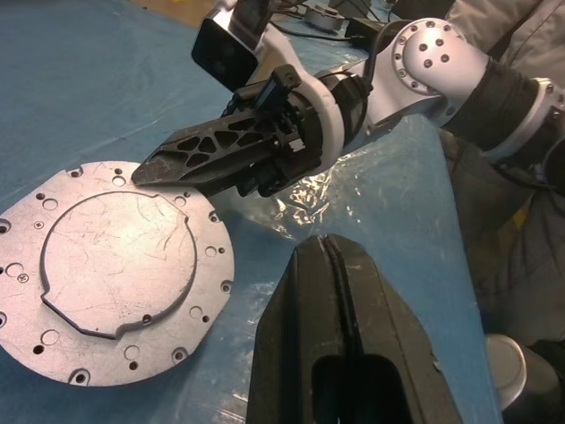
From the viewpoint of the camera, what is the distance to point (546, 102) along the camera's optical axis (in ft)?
0.76

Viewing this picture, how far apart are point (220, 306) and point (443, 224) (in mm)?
218

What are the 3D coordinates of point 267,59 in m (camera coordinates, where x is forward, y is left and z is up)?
(0.203, 0.009, 0.088)

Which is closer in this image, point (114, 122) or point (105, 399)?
point (105, 399)

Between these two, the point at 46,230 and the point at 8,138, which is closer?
the point at 46,230

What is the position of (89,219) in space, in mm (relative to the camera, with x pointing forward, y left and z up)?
(136, 75, -3)

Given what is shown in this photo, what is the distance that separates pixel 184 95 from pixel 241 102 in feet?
0.60

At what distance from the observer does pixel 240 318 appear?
180 mm

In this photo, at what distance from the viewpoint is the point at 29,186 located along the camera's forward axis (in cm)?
21.2

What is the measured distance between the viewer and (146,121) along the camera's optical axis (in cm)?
29.7

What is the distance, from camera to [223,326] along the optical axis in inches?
6.87

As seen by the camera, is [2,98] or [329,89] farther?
[2,98]

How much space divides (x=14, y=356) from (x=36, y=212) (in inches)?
2.04

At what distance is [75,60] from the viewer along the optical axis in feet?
1.14

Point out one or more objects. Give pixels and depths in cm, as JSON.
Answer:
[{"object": "lid", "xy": [113, 275], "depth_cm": 12.8}]

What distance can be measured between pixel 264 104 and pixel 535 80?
19.4 centimetres

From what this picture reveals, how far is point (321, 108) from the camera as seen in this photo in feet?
0.64

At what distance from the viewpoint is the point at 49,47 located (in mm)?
353
